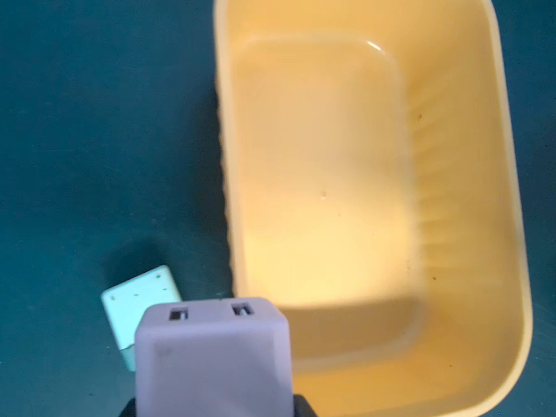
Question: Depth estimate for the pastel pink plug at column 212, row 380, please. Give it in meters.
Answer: 0.070 meters

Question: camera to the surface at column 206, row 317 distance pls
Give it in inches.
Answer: 3.0 inches

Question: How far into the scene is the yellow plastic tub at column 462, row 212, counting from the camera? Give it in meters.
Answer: 0.216 meters

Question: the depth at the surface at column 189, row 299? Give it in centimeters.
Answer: 19.3 centimeters

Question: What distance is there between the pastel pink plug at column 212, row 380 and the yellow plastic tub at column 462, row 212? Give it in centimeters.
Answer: 19.6 centimeters

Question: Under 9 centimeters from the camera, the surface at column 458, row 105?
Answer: no

